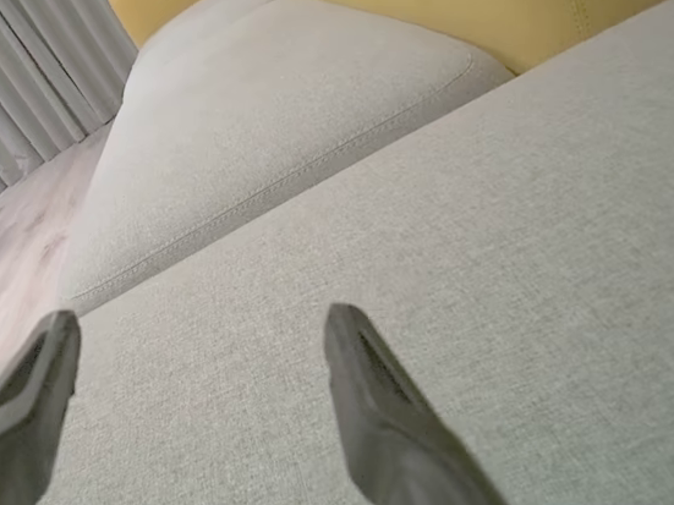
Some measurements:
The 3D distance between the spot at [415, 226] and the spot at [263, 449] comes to 0.15m.
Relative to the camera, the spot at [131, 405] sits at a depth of 0.31m.
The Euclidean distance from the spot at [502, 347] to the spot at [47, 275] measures 1.83m.
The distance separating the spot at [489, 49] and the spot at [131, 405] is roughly 0.56m.
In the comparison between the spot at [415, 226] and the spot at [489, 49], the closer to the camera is the spot at [415, 226].
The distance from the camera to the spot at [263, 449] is 0.25m.
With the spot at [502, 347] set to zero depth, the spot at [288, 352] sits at 0.04m.
